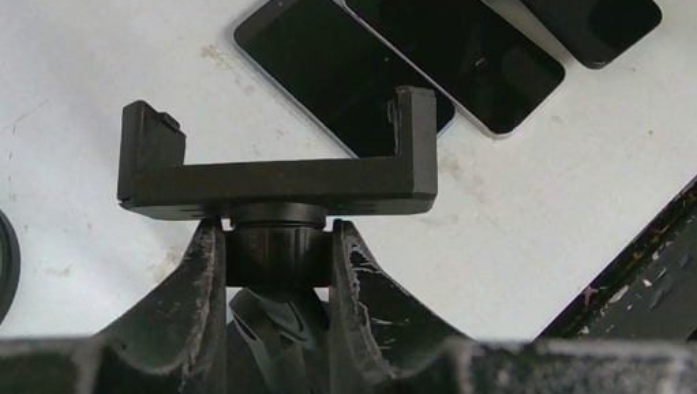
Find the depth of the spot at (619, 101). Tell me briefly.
I'd estimate 15.2 inches.

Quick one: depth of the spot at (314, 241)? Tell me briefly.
5.1 inches from the camera.

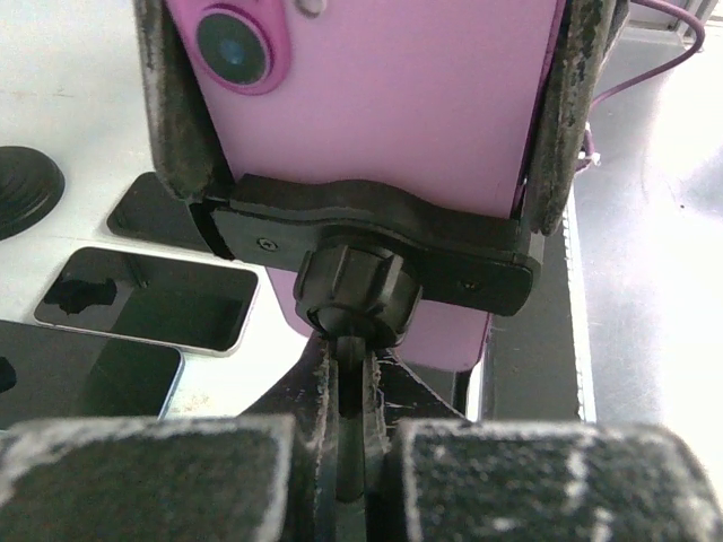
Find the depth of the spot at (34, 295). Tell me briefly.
I'd estimate 13.9 inches.

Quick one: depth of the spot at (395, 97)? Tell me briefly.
3.6 inches from the camera.

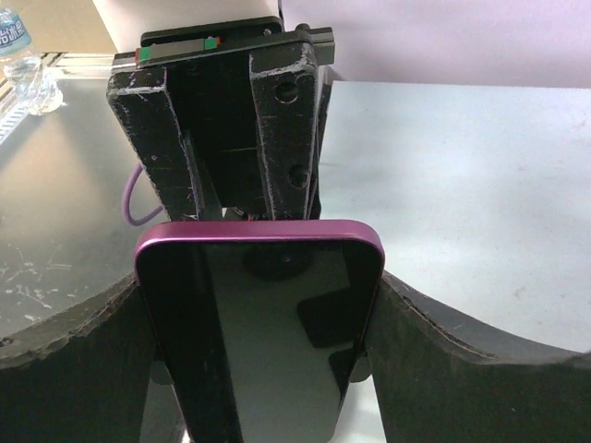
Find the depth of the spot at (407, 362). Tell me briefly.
I'd estimate 3.9 inches.

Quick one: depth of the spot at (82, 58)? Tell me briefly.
27.8 inches from the camera.

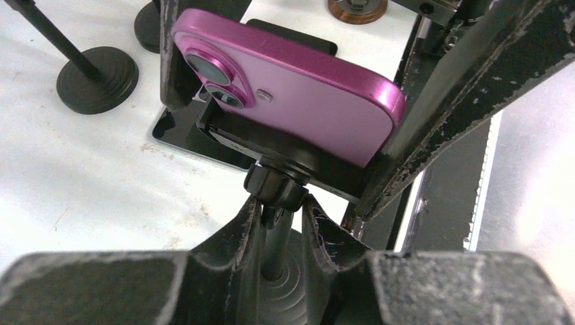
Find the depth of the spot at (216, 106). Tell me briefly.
I'd estimate 4.5 inches.

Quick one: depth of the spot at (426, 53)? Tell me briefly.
16.2 inches from the camera.

